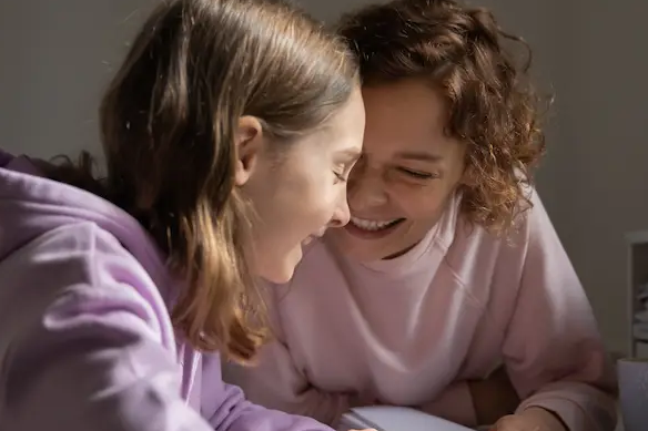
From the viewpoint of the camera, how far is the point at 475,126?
130 cm

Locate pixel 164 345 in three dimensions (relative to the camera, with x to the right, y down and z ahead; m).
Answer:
(-0.12, 0.10, 0.77)

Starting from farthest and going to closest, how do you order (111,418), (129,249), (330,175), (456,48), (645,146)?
(645,146) → (456,48) → (330,175) → (129,249) → (111,418)

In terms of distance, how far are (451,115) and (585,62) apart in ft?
3.32

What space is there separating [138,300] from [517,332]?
821 millimetres

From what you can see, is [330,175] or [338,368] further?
[338,368]

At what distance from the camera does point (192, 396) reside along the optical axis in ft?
3.24

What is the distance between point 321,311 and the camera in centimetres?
143

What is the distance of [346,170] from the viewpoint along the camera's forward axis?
1.07 meters

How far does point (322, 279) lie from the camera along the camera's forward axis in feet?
4.67

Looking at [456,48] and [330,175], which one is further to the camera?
[456,48]

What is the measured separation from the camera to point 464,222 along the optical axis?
142cm

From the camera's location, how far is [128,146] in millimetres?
850

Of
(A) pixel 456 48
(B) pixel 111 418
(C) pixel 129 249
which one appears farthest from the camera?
(A) pixel 456 48

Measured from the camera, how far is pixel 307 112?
954mm

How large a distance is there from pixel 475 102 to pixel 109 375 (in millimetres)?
778

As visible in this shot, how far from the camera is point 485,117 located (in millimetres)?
1301

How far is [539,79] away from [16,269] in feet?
5.61

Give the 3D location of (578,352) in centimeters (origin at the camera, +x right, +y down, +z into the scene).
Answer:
(34, 18, 138)

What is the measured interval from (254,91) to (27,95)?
1642 mm

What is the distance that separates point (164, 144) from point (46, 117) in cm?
167

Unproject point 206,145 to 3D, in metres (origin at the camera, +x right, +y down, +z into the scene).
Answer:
(-0.09, -0.06, 0.83)

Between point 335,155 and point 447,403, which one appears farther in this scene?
point 447,403
